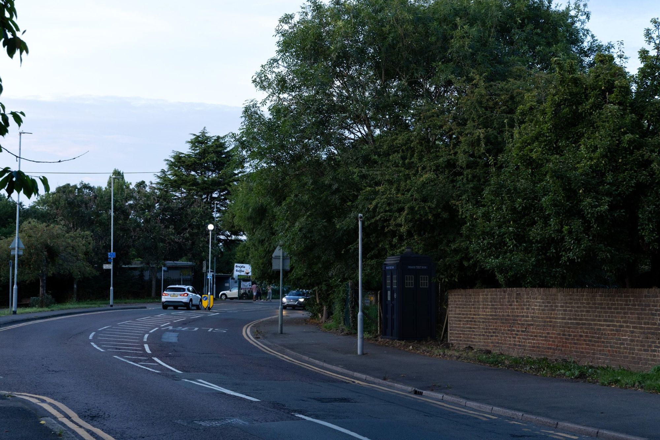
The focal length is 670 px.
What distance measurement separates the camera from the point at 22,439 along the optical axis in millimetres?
8031

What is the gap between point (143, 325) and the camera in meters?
28.6

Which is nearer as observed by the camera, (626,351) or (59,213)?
(626,351)

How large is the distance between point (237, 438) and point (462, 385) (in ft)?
20.2

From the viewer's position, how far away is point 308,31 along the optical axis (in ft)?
78.3

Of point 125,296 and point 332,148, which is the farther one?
point 125,296

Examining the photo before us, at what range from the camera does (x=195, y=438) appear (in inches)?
319

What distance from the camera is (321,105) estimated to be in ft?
77.0

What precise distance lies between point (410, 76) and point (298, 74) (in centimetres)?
398

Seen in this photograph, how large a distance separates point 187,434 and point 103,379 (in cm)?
551

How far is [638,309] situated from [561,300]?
2.26 metres

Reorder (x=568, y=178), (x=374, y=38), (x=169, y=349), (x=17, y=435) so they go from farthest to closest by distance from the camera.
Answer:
(x=374, y=38) → (x=169, y=349) → (x=568, y=178) → (x=17, y=435)

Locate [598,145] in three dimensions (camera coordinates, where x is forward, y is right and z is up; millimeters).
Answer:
(12953, 5221, 1439)

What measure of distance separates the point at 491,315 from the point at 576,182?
5.67 meters

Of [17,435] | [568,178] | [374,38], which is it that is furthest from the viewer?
[374,38]

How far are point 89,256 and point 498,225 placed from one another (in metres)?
45.6

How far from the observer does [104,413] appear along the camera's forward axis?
31.5 feet

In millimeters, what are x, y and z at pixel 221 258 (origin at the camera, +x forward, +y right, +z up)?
(78562, -12810, -4529)

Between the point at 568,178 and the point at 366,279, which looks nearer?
the point at 568,178

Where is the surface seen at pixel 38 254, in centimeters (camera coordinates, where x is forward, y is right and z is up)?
(4281, -1872, -224)

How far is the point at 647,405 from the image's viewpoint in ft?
34.3

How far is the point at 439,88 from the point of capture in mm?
23344

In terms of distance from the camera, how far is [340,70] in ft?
78.3
